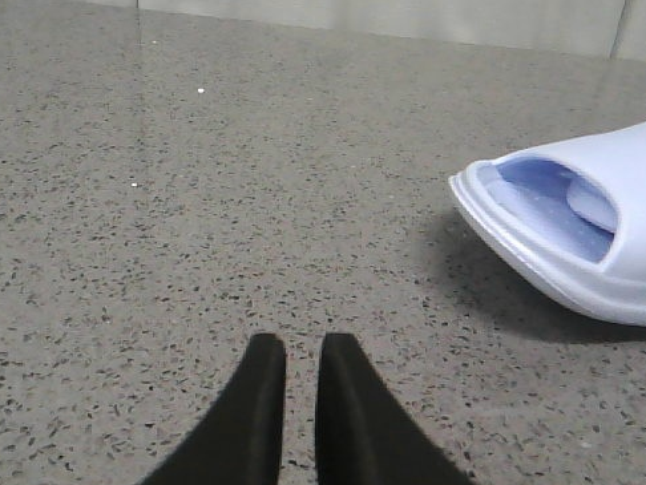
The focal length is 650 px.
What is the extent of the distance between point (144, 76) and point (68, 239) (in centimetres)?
20.4

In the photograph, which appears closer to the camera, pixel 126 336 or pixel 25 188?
pixel 126 336

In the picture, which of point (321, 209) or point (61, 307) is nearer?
point (61, 307)

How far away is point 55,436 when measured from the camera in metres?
0.187

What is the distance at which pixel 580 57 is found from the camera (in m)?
0.596

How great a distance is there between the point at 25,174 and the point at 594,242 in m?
0.253

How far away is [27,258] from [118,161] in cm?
8.9

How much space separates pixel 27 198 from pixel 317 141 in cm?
16.0

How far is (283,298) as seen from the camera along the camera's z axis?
25.0 cm

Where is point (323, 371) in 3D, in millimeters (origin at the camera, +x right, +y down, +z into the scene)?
(0, 19, 101)

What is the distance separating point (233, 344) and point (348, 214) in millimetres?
105

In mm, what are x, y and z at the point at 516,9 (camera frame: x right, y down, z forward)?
(175, -210, 587)

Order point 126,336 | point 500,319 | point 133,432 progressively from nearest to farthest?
point 133,432, point 126,336, point 500,319

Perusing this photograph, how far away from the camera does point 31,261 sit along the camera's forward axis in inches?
9.91

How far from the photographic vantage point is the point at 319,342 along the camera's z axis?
0.232 metres

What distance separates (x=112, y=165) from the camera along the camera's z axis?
0.325m

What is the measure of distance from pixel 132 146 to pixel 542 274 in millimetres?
220

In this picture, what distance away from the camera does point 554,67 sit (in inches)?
22.11

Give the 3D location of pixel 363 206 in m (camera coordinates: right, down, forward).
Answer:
(0.020, -0.017, 0.317)

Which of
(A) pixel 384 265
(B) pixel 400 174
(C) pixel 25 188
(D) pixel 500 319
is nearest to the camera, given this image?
(D) pixel 500 319

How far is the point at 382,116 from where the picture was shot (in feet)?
1.386

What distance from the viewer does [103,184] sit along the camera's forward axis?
1.008 ft

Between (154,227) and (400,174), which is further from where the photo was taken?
(400,174)
